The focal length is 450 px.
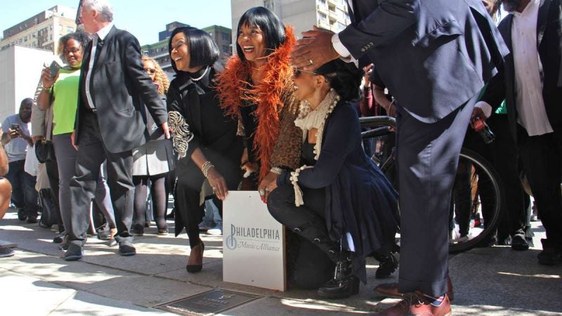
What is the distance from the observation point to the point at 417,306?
1850 mm

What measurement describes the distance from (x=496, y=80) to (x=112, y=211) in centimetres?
404

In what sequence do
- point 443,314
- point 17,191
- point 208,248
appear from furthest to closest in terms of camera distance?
point 17,191
point 208,248
point 443,314

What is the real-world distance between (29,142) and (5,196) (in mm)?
3878

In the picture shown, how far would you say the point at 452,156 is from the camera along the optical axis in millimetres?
1919

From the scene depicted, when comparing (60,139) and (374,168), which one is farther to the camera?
(60,139)

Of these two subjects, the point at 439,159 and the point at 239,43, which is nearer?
the point at 439,159

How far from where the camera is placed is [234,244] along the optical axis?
9.35 ft

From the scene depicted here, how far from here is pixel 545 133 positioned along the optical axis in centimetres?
289

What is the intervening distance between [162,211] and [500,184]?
3691mm

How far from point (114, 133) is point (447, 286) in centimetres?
298

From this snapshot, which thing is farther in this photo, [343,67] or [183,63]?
[183,63]

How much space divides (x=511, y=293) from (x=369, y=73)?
3058 mm

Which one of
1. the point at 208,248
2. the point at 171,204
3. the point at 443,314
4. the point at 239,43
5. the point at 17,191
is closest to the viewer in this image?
the point at 443,314

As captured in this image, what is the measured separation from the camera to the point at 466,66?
1.84m

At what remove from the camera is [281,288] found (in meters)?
2.60

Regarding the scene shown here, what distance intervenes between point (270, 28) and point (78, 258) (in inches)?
97.1

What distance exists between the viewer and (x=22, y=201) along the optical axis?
7.89 m

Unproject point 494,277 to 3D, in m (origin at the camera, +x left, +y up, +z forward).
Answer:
(-1.23, -0.69, 2.61)

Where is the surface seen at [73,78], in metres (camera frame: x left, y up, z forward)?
(2.10, 0.81, 4.60)

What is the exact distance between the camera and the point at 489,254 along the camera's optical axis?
319 cm

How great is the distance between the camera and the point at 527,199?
3799mm

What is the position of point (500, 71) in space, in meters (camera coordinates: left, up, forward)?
(-1.50, 0.59, 3.11)
